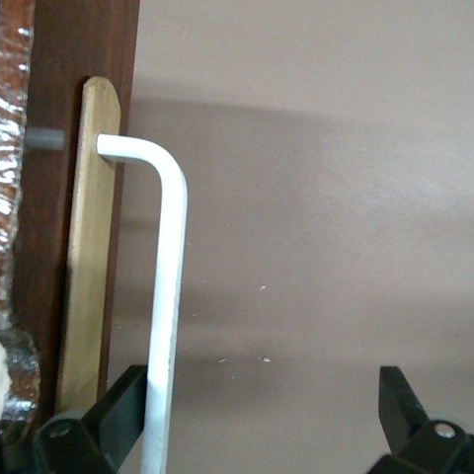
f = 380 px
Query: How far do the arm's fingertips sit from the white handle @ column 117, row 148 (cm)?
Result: 11.2
